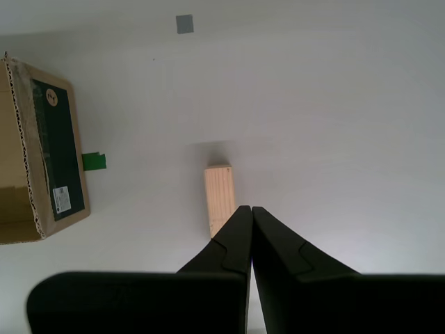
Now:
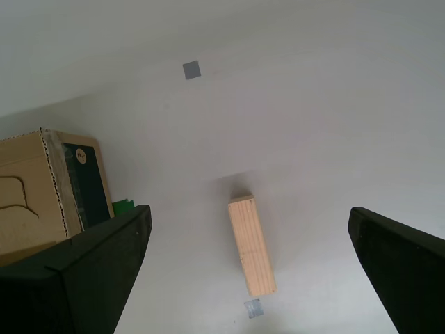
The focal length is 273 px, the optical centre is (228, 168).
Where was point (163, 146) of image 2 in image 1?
[143, 101]
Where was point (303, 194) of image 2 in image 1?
[280, 171]
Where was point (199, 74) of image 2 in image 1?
[191, 30]
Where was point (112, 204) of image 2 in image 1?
[82, 156]
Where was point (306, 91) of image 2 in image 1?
[299, 67]
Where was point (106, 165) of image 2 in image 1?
[79, 113]
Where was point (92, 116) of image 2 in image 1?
[68, 56]
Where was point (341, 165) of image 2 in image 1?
[320, 148]
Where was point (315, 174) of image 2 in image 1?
[294, 152]
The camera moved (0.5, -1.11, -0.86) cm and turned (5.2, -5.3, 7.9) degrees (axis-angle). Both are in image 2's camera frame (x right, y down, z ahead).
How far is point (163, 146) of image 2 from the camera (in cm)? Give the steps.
In image 1: (143, 101)
Lens distortion: small
Without the rotation = (143, 101) rotated by (-5.2, 5.3, -7.9) degrees = (165, 138)
Shift in y = 138 - 146 = -8 px, too small to triangulate
Depth ~ 42.1 cm
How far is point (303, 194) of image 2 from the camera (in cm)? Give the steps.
In image 1: (280, 171)
Lens distortion: small
Without the rotation = (280, 171) rotated by (-5.2, 5.3, -7.9) degrees = (309, 187)
Shift in y = 187 - 194 = -7 px, too small to triangulate
Depth ~ 40.8 cm
